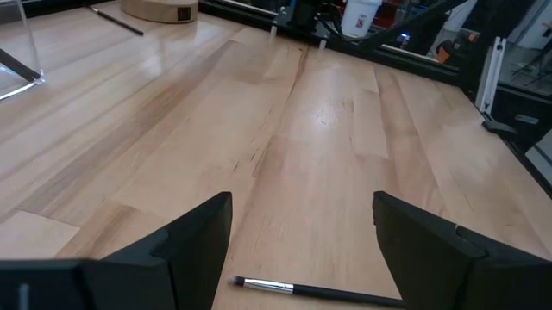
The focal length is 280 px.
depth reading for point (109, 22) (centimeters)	44.7
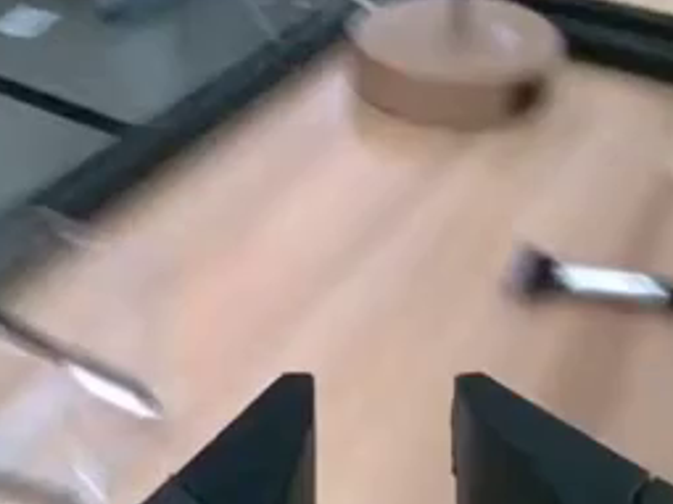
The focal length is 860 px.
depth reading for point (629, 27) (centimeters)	62.6
